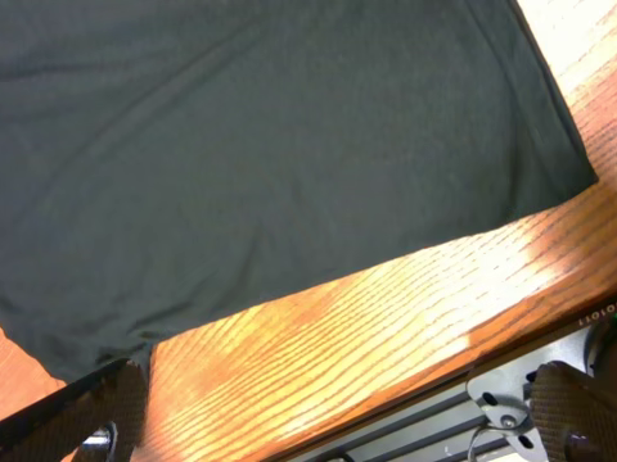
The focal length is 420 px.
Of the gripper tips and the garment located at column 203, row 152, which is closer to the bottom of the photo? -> the gripper tips
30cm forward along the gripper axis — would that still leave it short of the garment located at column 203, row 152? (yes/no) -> no
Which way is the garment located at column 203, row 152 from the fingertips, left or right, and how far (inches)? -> left: 4.0
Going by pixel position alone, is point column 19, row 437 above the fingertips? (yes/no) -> no
